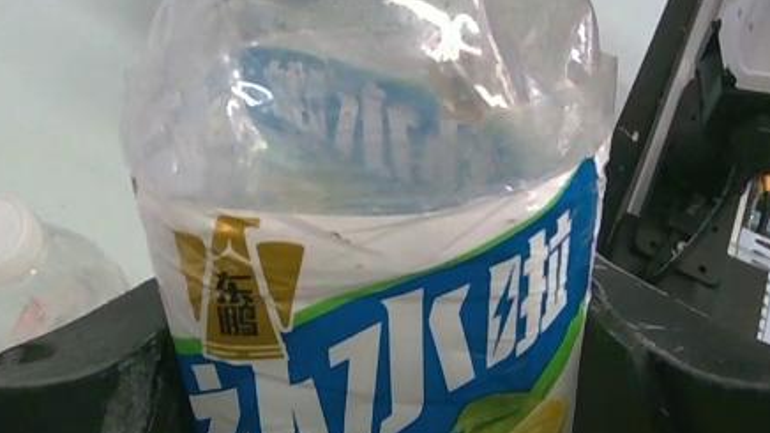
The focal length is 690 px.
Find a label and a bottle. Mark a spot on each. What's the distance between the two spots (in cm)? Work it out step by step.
Label: at (378, 364), depth ≈ 7.9 cm
Bottle: at (368, 117), depth ≈ 7.8 cm
Offset in the image plane ≈ 2.8 cm
Depth offset = 7.9 - 7.8 = 0.1 cm
Distance = √(offset in the image plane² + depth offset²) = √(2.8² + 0.1²) = 2.8 cm
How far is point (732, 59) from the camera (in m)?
0.451
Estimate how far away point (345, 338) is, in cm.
7.8
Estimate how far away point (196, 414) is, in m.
0.084
